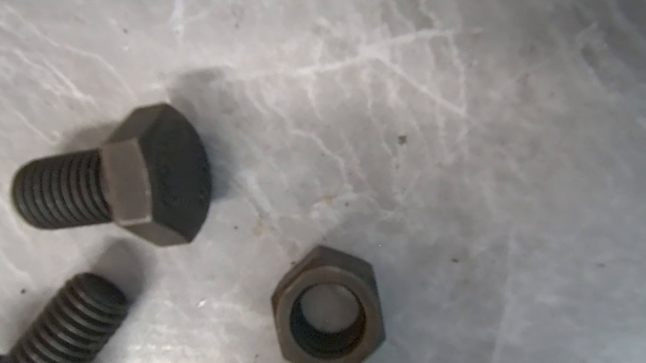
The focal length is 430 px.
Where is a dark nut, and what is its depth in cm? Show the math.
Pixel: (328, 347)
Endpoints: (275, 322), (379, 302)
Size in pixels = sqrt((379 - 275)^2 + (322 - 302)^2) = 106 px
True size: about 2.0 cm
Depth = focal length * true size / size in pixels = 430 * 2.0 / 106 = 8.1 cm
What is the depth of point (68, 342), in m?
0.083
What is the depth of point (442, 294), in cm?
9.3
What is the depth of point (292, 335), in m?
0.083
